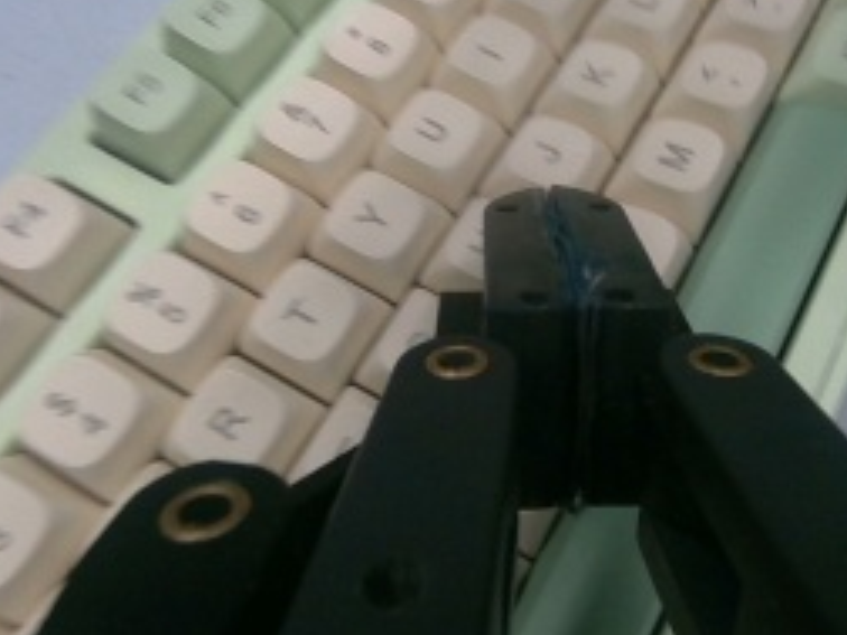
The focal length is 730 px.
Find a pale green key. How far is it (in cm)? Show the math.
Pixel: (226, 35)
Opposite edges: (180, 0), (266, 65)
Size in the image = sqrt((266 - 180)^2 + (65 - 0)^2) = 108 px
Real size: about 1.8 cm
Distance = focal length * real size / size in the image = 730 * 1.8 / 108 = 12.2 cm
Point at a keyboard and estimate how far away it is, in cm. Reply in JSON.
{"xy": [704, 55], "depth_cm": 12.8}
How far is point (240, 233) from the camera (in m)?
0.114
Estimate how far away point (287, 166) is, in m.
0.119
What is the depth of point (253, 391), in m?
0.106
